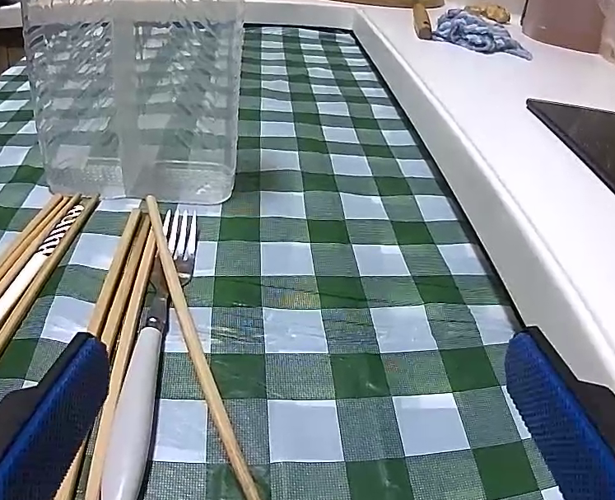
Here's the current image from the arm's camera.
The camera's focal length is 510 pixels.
1. How long would a straight line from point <399, 9> to point <203, 308> be in inches? Just the number.
26.2
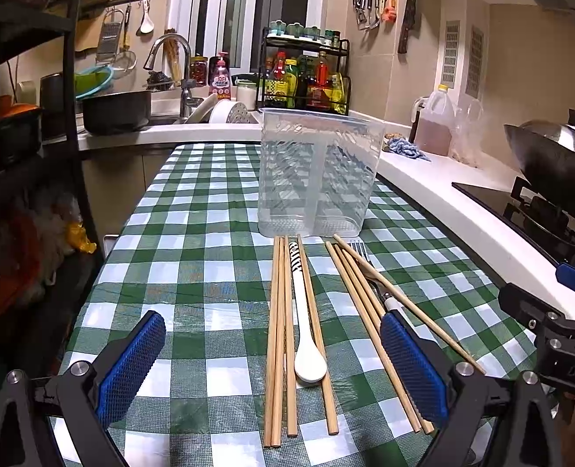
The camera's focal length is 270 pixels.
2. How long would a straight line from point <190, 220> to point <390, 387> be in inches? Just the number.
12.0
